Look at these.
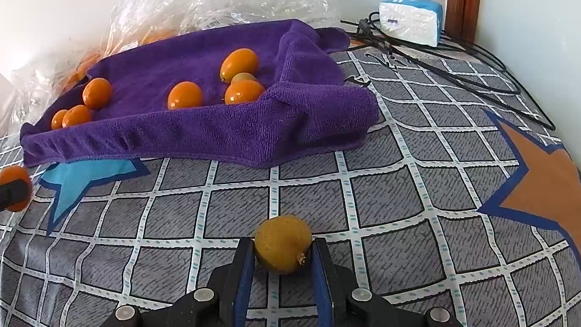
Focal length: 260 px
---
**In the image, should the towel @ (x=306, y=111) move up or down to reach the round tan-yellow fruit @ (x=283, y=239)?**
down

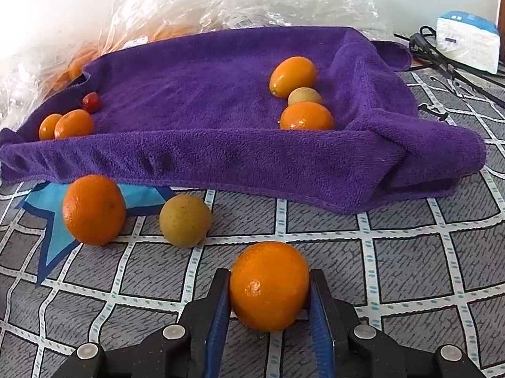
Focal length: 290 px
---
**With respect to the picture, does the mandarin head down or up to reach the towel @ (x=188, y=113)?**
up

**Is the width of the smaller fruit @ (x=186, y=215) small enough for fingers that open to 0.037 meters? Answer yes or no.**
yes

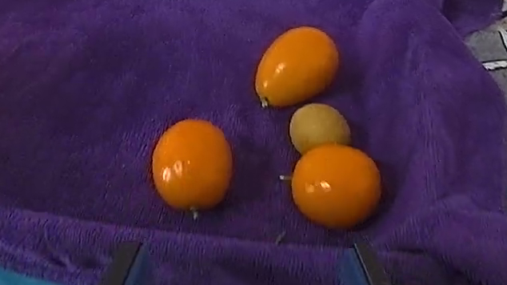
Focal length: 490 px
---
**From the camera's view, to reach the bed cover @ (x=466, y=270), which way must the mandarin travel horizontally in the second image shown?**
right

